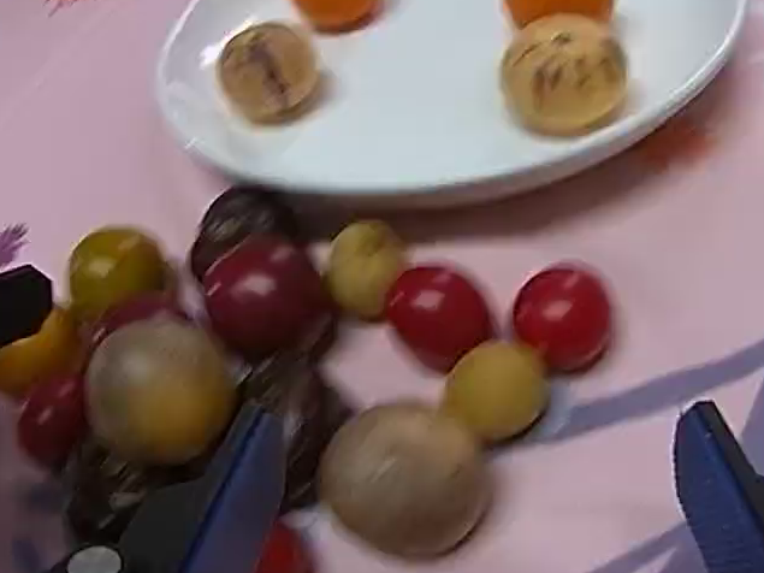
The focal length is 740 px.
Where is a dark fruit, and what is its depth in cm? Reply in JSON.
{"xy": [436, 308], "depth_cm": 20.6}
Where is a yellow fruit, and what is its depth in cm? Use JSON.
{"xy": [496, 390], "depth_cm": 18.9}
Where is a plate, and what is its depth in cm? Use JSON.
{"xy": [409, 118], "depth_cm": 29.0}
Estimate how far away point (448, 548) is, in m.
0.18
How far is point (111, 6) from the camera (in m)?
0.42
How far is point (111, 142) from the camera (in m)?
0.33
